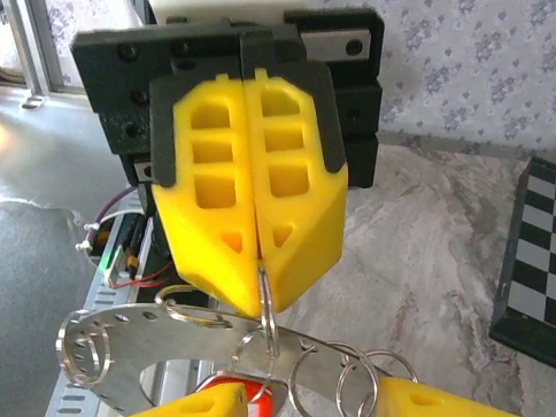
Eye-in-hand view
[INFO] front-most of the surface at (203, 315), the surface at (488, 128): the surface at (203, 315)
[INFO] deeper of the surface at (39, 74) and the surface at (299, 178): the surface at (39, 74)
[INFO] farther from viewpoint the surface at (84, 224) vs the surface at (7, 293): the surface at (84, 224)
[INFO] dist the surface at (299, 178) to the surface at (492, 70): 71 centimeters
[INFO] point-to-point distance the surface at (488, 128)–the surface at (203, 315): 79 centimeters
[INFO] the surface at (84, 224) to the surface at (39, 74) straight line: 30 centimeters
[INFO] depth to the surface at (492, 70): 71 centimeters
